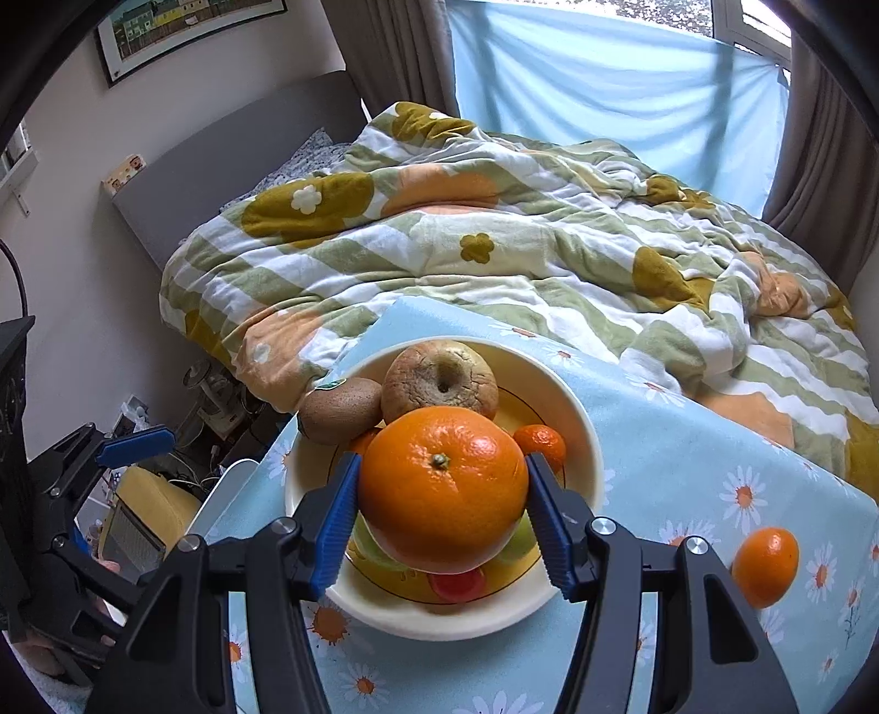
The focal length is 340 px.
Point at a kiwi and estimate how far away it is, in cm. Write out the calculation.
Location: (341, 410)
Edge pixels: (340, 384), (340, 445)
Size in the image = 445 − 384 = 61 px
Real size ≈ 3.8 cm
Distance from the camera = focal length × real size ÷ size in the image = 340 × 3.8 ÷ 61 = 21.2 cm
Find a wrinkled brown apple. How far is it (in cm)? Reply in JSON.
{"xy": [439, 377], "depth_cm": 19.5}
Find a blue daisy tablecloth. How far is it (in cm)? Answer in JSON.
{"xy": [686, 439], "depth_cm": 20.5}
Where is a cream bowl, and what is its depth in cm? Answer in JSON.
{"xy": [577, 433], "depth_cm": 19.5}
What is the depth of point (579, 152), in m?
0.82
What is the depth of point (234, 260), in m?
0.66
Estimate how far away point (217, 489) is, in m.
0.20
